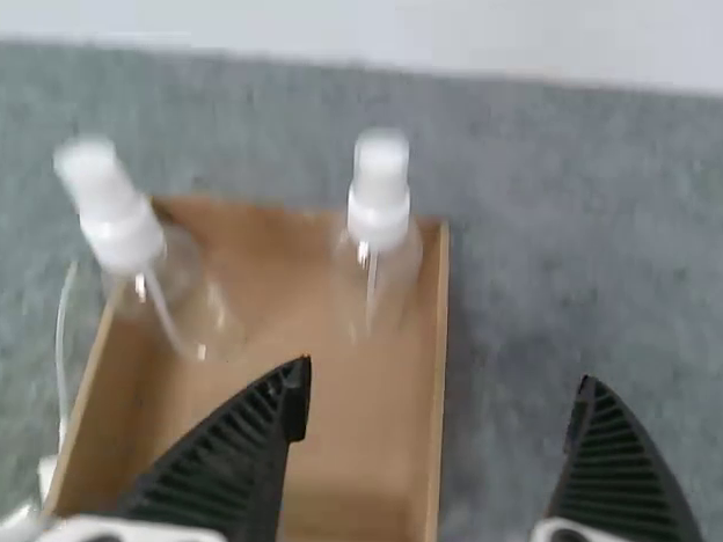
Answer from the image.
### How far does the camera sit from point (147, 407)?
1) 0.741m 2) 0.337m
2)

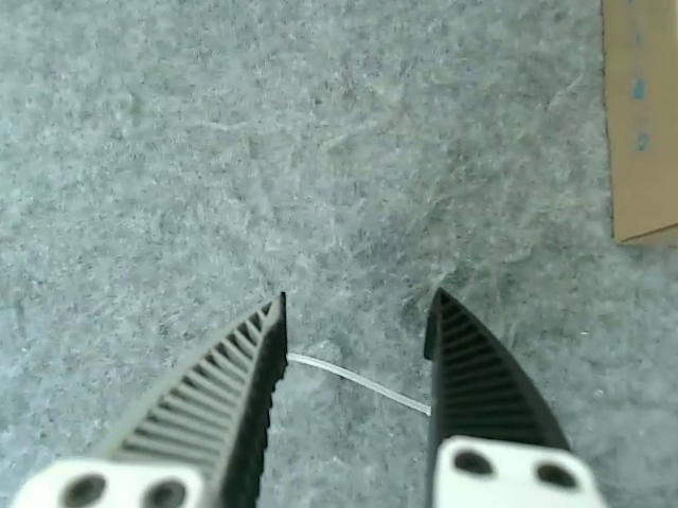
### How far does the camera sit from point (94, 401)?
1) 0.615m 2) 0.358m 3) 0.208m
3)

